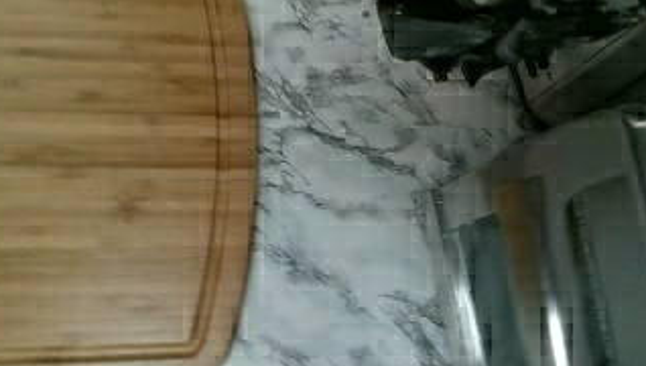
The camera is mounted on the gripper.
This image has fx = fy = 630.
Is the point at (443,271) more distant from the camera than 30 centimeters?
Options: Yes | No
Yes
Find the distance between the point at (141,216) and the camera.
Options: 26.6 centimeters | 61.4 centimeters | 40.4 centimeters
40.4 centimeters
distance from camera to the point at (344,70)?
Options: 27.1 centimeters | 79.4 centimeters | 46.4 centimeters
46.4 centimeters
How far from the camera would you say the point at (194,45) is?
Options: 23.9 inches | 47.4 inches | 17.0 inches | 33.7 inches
17.0 inches
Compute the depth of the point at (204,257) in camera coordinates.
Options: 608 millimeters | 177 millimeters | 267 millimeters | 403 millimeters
403 millimeters
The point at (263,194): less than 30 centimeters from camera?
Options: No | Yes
No
